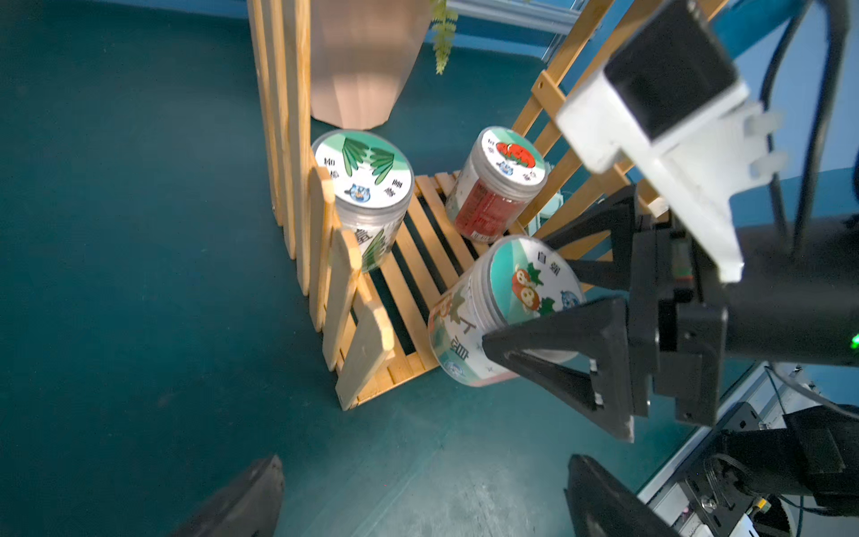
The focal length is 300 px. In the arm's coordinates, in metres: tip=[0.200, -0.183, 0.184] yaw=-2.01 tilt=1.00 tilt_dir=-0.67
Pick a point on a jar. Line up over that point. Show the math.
Jar: pixel (502, 176)
Where the gripper would land: (352, 464)
Gap right in the picture ≈ 0.103 m
Gap up in the picture ≈ 0.223 m
Picture right, in the arm's axes = (cos(yaw), sin(yaw)) = (cos(-2.01), sin(-2.01)) = (-0.425, -0.905)
Picture up, in the arm's axes = (-sin(yaw), cos(yaw)) = (0.905, -0.425)
Move = gap right × picture right + gap up × picture up = 0.103 × (-0.425, -0.905) + 0.223 × (0.905, -0.425) = (0.158, -0.188) m
Target = tip + move = (0.200, -0.183) + (0.158, -0.188) = (0.358, -0.371) m
Distance to move = √(0.158² + (-0.188)²) = 0.246 m
Lined up before the move (within 0.02 m)? 0.246 ≥ 0.02, so no
